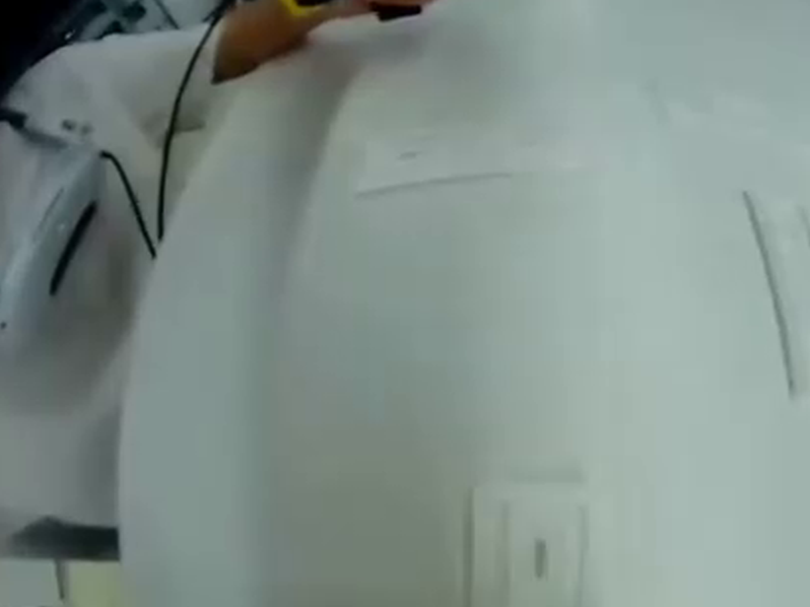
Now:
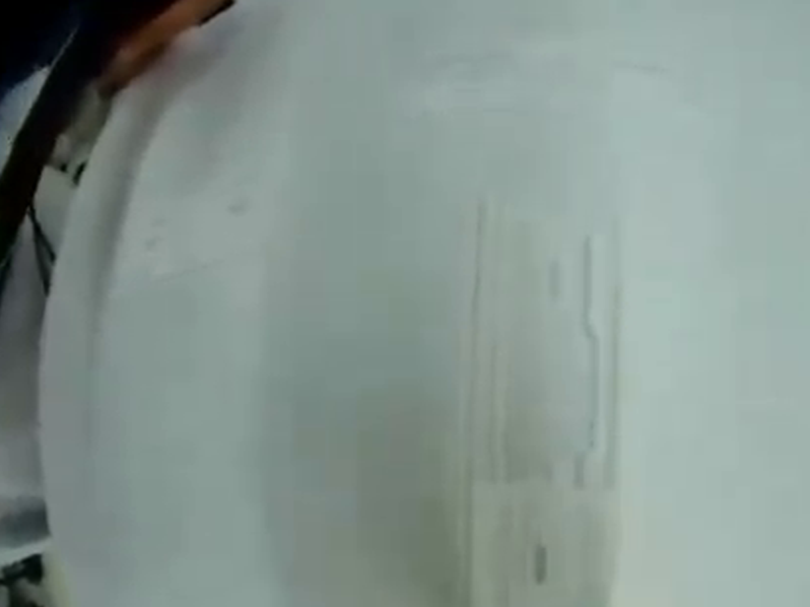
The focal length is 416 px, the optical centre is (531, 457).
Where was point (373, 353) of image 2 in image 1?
[701, 246]
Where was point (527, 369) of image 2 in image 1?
[793, 269]
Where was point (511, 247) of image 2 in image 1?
[762, 204]
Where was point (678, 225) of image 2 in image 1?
out of view
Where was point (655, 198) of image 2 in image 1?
out of view
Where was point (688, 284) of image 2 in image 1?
out of view
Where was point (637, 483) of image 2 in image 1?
out of view
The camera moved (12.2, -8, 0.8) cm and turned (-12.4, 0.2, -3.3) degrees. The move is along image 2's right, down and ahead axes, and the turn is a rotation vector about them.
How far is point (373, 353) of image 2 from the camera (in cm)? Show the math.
In image 1: (701, 246)
Lens distortion: too large to triangulate
Depth ≈ 11.4 cm
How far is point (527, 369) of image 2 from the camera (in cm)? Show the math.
In image 1: (793, 269)
Lens distortion: too large to triangulate
Depth ≈ 11.4 cm
